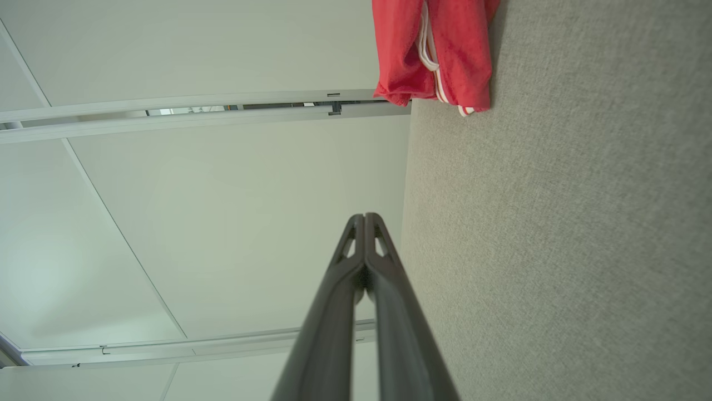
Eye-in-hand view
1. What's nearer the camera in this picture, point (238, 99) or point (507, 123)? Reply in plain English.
Point (507, 123) is nearer the lens.
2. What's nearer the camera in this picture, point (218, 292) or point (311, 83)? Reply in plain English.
Point (311, 83) is nearer the lens.
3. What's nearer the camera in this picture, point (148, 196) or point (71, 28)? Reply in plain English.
Point (71, 28) is nearer the lens.
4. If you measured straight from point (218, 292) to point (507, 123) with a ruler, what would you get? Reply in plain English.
I'd say 858 millimetres.
